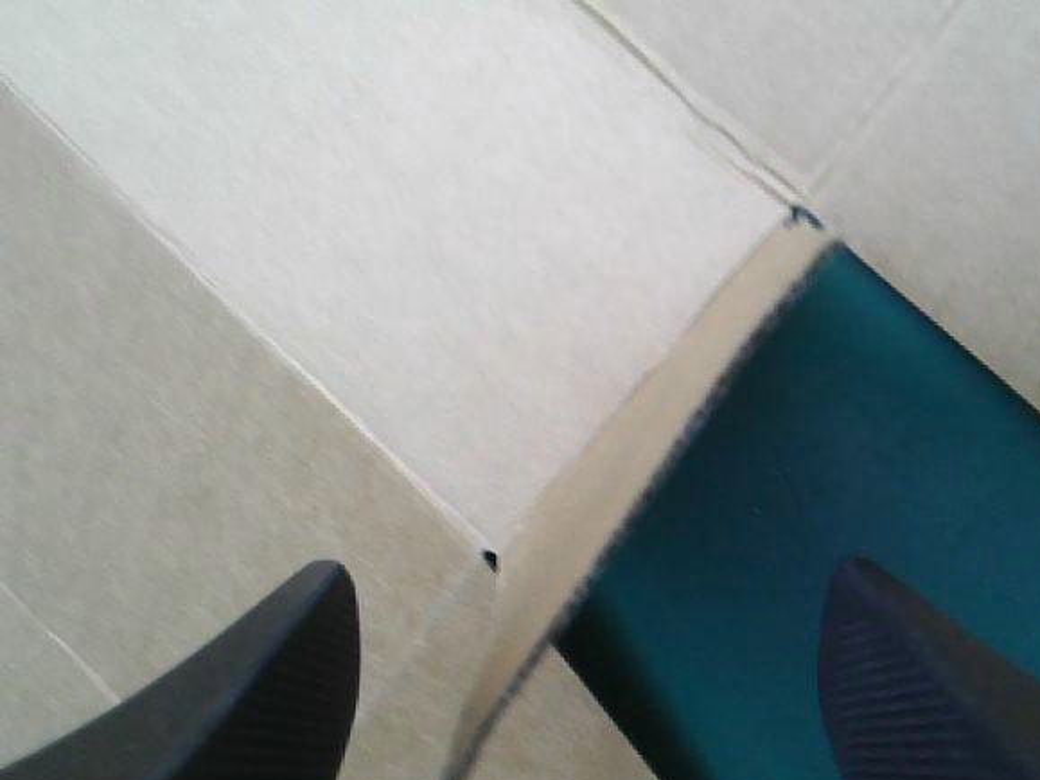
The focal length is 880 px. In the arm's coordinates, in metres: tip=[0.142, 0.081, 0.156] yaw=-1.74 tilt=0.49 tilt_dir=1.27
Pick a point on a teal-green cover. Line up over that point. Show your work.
Teal-green cover: pixel (859, 435)
Spot straight below the gripper: (742, 456)
Error right in the picture: about 0.022 m
Error up in the picture: about 0.009 m
Picture right, in the arm's axes = (cos(yaw), sin(yaw)) = (cos(-1.74), sin(-1.74)) = (-0.168, -0.986)
Picture up, in the arm's axes = (-sin(yaw), cos(yaw)) = (0.986, -0.168)
Move = error right * picture right + error up * picture up = 0.022 * (-0.168, -0.986) + 0.009 * (0.986, -0.168) = (0.005, -0.023) m
New position = tip + move = (0.142, 0.081) + (0.005, -0.023) = (0.147, 0.058) m
Length of the move = sqrt(0.005^2 + (-0.023)^2) = 0.024 m
Lined up to begin with (within 0.02 m)? 0.024 >= 0.02, so no
